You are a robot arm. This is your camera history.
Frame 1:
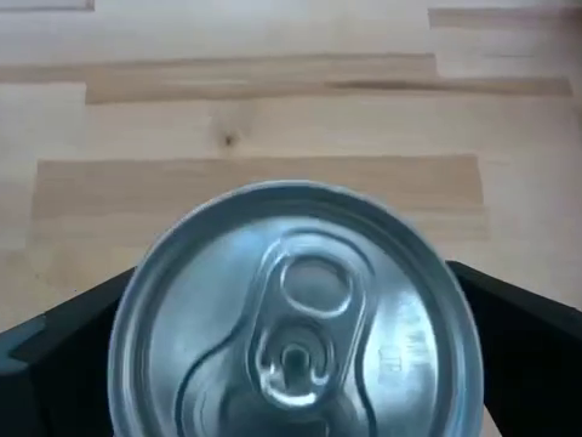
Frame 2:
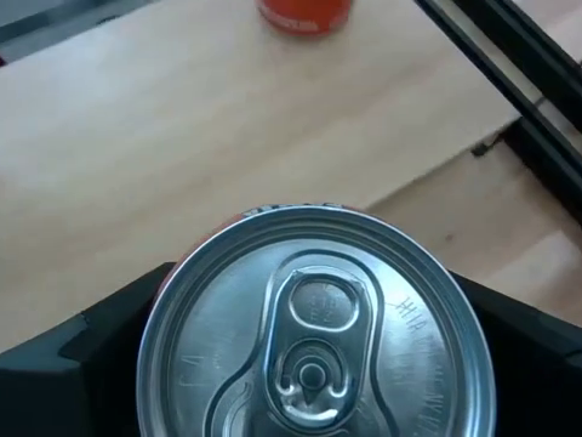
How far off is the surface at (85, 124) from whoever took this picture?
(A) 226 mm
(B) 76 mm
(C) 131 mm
A
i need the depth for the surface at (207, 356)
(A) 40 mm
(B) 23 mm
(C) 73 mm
C
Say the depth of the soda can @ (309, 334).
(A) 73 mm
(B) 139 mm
A
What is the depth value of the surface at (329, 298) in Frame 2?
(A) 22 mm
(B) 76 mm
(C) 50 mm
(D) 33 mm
B
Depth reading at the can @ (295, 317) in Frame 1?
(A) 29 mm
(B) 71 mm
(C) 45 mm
B
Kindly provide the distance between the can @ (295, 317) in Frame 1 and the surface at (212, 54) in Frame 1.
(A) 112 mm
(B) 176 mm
B
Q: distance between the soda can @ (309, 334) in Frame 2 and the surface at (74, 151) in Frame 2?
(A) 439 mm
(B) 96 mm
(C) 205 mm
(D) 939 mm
C
